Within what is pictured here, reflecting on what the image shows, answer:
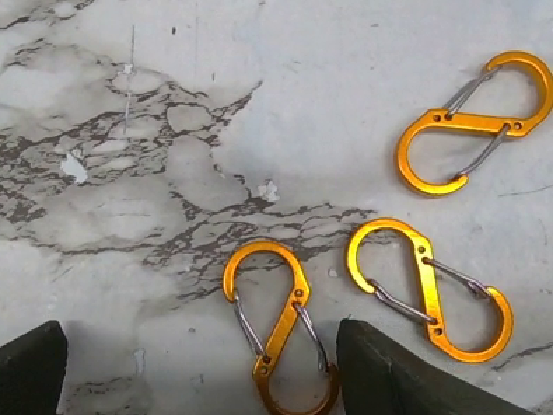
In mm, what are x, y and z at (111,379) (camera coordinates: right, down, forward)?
(-46, 47, 145)

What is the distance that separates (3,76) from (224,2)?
67 mm

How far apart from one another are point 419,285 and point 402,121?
0.047 m

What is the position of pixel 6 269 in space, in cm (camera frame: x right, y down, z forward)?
(-7.6, 1.7, 14.7)

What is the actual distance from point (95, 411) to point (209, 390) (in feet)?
0.105

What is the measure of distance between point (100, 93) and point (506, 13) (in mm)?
120

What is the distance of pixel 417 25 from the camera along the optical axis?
169 millimetres

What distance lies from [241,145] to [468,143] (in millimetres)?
65

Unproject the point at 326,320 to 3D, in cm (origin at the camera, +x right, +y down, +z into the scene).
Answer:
(1.4, 3.2, 15.3)

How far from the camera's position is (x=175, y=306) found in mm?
150

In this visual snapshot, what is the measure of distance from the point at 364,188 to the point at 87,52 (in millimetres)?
89

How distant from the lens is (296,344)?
0.494ft

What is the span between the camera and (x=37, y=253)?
0.148m

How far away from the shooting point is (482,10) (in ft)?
0.562

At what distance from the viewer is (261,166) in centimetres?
15.8

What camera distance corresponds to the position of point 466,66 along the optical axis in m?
0.168

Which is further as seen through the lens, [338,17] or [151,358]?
[338,17]

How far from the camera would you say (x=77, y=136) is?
0.155m

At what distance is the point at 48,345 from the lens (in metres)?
0.125
